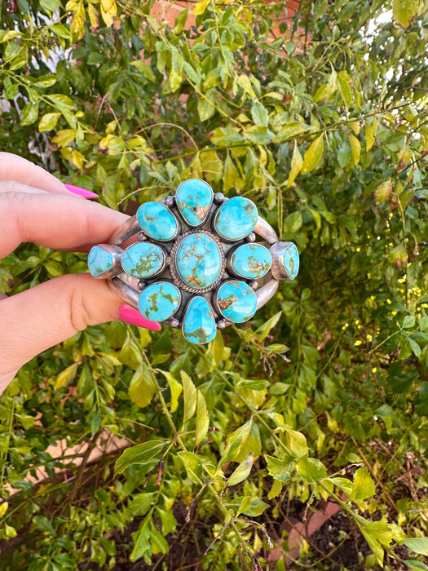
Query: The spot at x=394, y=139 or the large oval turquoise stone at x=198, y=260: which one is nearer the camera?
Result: The large oval turquoise stone at x=198, y=260 is in front.
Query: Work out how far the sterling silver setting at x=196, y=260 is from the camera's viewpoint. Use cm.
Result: Maybe 17.5 cm.
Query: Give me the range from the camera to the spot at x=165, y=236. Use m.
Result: Roughly 0.182 m.
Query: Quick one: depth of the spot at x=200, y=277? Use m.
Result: Looks like 0.177 m.
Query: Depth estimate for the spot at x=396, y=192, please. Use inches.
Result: It's 10.2 in away.
